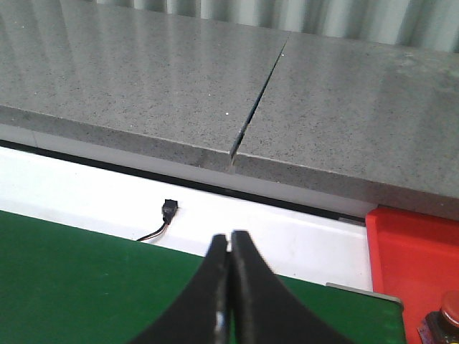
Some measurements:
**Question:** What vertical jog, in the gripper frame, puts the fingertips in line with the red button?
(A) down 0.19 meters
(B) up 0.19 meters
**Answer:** (A)

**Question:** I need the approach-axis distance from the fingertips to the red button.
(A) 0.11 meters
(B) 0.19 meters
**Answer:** (B)

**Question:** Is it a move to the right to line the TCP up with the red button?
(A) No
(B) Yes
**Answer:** (B)

